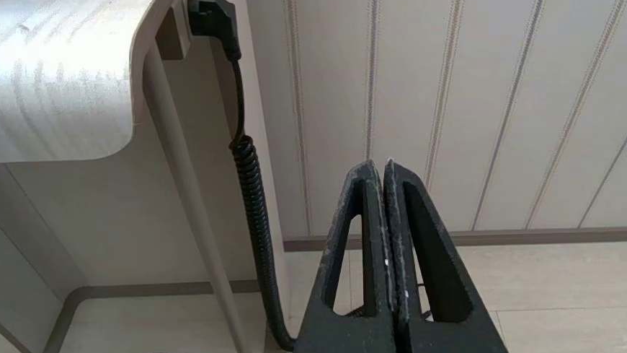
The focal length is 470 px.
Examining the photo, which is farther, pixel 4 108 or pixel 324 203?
pixel 324 203

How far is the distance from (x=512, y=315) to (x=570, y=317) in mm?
122

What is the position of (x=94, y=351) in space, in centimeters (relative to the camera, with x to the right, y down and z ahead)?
(-45.9, 36.6, 98.4)

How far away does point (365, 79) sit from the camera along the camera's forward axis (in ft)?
2.236

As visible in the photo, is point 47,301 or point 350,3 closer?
point 350,3

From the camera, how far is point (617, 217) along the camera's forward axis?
0.960m

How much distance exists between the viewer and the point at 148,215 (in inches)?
35.09

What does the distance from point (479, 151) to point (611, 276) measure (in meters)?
0.478

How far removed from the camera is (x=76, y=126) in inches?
10.63

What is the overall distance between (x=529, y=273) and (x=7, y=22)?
1.001 meters

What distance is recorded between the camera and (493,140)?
2.534 feet

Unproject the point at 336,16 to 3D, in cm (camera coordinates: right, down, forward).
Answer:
(3.2, -20.9, 61.1)

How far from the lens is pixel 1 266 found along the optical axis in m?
0.877

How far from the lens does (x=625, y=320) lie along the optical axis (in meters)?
0.902

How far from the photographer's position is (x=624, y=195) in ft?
2.976

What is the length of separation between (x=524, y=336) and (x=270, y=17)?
773mm

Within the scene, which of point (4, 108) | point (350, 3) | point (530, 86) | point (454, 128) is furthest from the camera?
point (454, 128)
